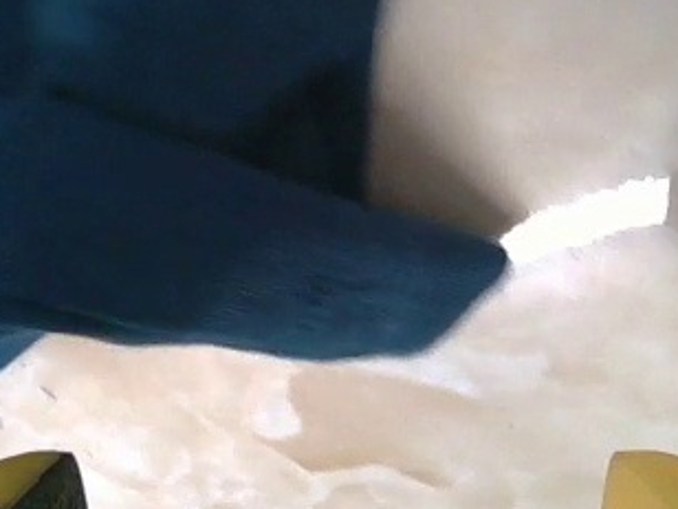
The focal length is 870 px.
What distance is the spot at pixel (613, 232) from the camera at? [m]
0.114 meters, roughly.

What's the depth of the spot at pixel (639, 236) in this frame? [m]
The camera is 0.112 meters from the spot at pixel (639, 236).

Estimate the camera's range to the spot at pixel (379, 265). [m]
0.114 meters from the camera.

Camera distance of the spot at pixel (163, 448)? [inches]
7.3 inches.

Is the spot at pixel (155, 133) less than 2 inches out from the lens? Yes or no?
no

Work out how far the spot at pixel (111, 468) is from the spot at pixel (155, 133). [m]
0.095 meters

